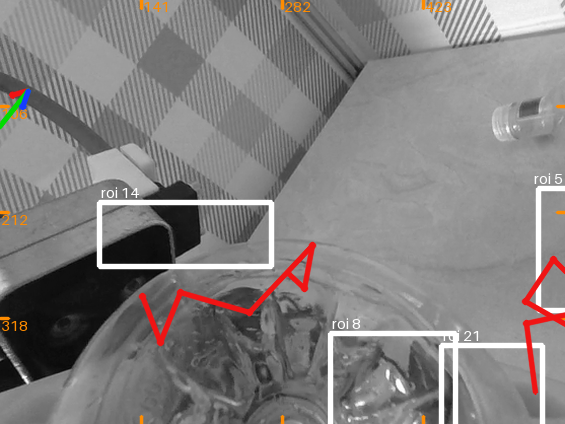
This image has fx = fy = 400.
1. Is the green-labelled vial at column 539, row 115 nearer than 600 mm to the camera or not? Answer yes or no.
yes
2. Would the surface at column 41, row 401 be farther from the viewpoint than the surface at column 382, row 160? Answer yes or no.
no
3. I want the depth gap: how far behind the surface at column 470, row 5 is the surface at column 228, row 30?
In this image, the surface at column 228, row 30 is behind the surface at column 470, row 5 by roughly 177 mm.
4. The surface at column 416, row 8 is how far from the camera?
Looking through the camera, the surface at column 416, row 8 is about 623 mm away.
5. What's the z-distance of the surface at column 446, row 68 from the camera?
The distance between the lens and the surface at column 446, row 68 is 623 mm.
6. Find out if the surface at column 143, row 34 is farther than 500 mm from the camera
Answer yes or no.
yes
